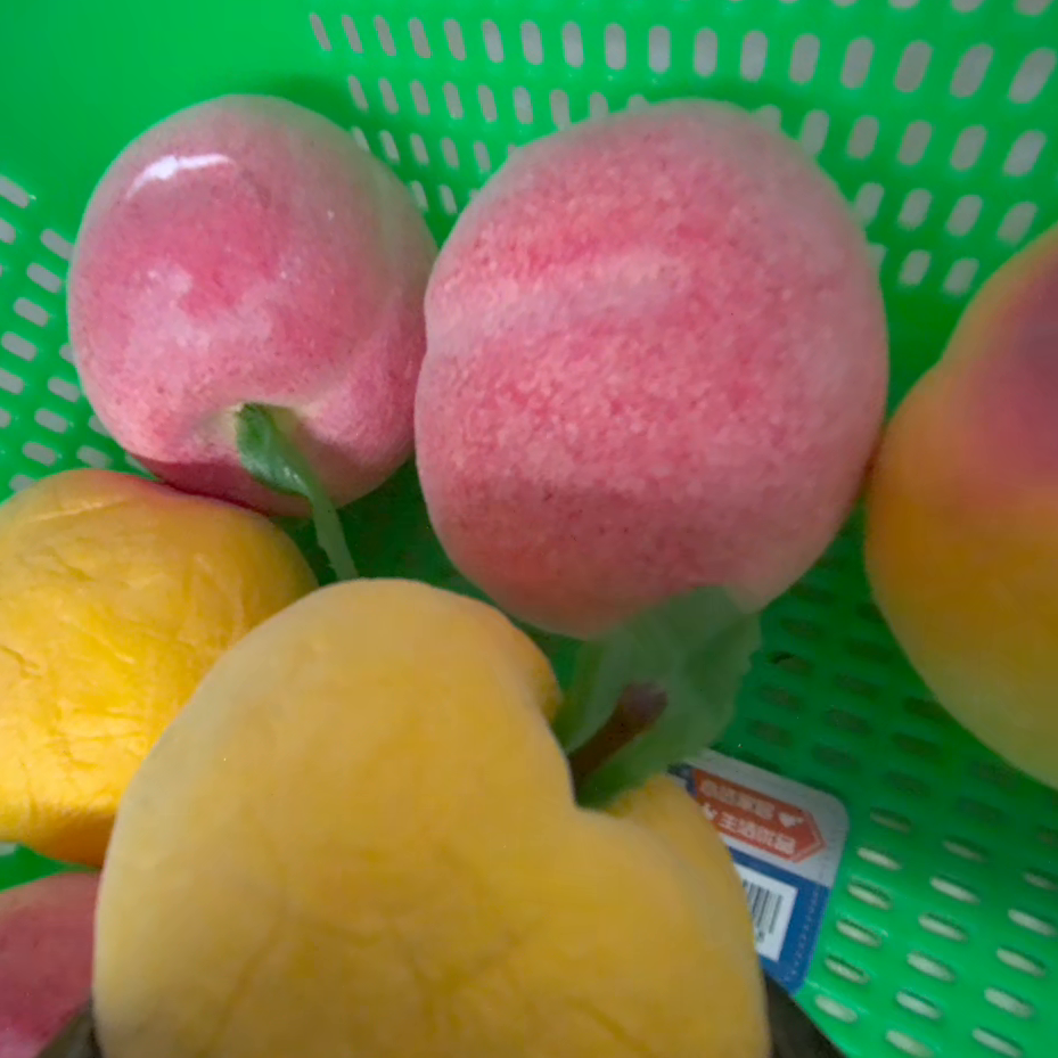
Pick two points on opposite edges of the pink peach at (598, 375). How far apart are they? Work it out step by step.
Real size ≈ 6.6 cm
Edge pixels: (417, 407), (884, 325)
Size in the image = √((884 − 417)² + (407 − 325)²) = 474 px
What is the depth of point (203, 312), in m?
0.126
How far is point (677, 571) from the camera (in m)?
0.105
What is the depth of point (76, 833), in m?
0.126
